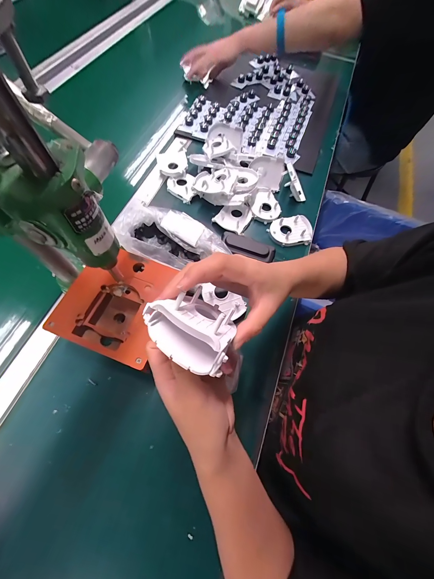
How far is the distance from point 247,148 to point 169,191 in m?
0.23

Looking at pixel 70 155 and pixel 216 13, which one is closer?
pixel 70 155

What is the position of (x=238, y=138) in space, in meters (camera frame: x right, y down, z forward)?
(0.048, -0.337, 0.523)

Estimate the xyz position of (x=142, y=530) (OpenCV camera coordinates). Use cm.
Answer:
(-9.1, 29.4, 28.6)

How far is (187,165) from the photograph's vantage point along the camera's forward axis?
1.674ft

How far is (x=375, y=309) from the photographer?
243 millimetres

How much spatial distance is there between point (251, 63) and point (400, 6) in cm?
39.3

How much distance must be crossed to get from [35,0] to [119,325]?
1.57 meters

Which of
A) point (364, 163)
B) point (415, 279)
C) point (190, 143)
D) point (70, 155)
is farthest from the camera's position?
point (364, 163)

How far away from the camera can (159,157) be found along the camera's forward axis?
527 millimetres

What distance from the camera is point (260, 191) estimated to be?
0.52m

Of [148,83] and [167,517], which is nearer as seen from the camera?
[167,517]

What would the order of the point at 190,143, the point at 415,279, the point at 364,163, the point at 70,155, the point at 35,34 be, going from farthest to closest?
the point at 35,34
the point at 364,163
the point at 190,143
the point at 415,279
the point at 70,155

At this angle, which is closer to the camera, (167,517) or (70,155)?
(70,155)

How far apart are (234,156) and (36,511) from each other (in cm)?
66.4

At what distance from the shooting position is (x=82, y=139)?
0.763 ft

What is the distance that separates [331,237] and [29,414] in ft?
2.95

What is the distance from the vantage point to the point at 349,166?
0.92 meters

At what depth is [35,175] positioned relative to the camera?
160 millimetres

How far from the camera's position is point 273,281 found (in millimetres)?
220

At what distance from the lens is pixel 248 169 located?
50.0 cm

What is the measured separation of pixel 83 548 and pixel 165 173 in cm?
61.0

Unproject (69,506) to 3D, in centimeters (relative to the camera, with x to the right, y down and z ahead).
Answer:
(-18.3, 26.8, 29.0)
